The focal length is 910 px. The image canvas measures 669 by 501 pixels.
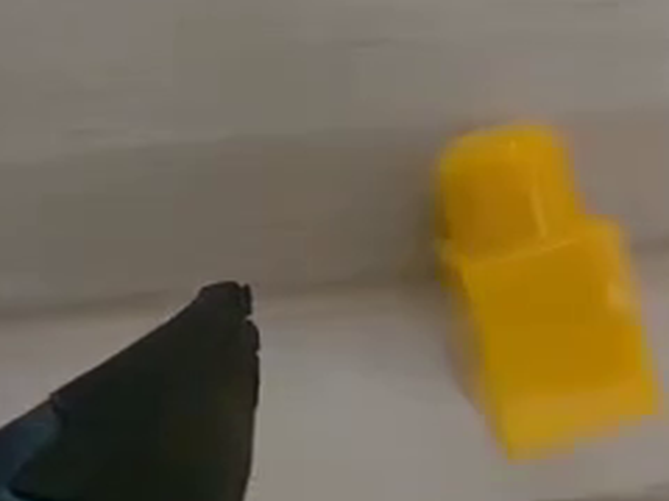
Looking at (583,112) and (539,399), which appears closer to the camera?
(539,399)

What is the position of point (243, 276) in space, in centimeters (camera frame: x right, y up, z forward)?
(-1.9, -0.5, 19.1)

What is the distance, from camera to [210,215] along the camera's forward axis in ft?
0.617

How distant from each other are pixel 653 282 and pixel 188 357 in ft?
0.459

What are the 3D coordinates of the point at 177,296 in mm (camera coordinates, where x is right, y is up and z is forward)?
(-32, -9, 191)

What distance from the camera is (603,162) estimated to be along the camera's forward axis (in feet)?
0.628

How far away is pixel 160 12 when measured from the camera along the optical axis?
180mm

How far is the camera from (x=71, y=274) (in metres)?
0.189

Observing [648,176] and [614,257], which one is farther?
[648,176]

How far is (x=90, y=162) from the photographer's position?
0.185 meters

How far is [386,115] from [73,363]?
0.269 ft

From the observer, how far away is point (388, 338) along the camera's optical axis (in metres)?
0.195

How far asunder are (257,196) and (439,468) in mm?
72

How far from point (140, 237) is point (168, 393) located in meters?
0.114

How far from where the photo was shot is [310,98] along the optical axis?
185 mm

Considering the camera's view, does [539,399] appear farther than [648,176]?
No

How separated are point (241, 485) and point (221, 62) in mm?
105

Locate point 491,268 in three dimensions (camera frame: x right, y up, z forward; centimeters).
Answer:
(2.9, -0.3, 16.4)

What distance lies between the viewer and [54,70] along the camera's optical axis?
18.1cm

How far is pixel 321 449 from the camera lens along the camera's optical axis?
0.653ft

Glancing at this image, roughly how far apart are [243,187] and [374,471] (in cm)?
6.8
